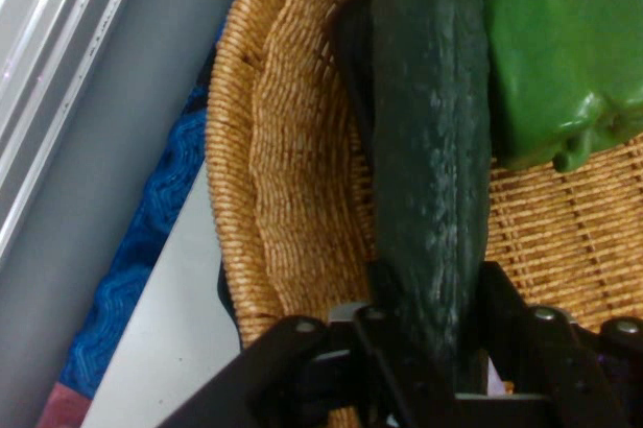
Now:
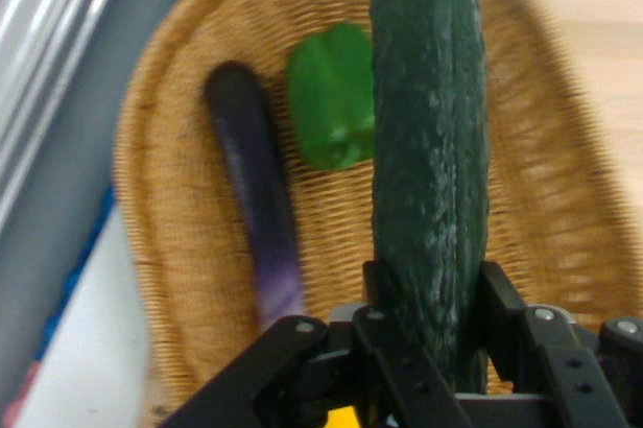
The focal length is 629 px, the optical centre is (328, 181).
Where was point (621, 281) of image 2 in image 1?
out of view
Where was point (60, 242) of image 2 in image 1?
[87, 241]
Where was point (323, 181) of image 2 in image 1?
[505, 180]
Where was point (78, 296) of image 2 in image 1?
[127, 336]
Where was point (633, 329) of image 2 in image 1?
on the gripper
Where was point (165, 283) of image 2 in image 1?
hidden
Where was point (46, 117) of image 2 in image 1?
[75, 83]
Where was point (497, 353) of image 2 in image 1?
on the gripper
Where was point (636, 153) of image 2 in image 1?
out of view
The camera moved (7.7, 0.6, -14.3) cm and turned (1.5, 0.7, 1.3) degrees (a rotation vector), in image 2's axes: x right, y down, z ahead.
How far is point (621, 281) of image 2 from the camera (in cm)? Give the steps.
Same point in image 1: out of view, so can't triangulate
Estimated depth ≈ 33.8 cm
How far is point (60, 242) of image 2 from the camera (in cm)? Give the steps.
Same point in image 1: (87, 241)
Lens distortion: small
Without the rotation = (87, 241) rotated by (-1.5, -0.7, -1.3) degrees = (79, 264)
Disparity in y = 264 - 242 = 22 px
Pixels from centre = 264 - 181 = 83 px
Depth = (focal length × move down - pixels from centre × move ahead) / disparity = (629 × 0.6 - 83 × (-14.3)) / 22 = (377.4 - (-1186.9)) / 22 = 1564.3 / 22 = 71.1 cm
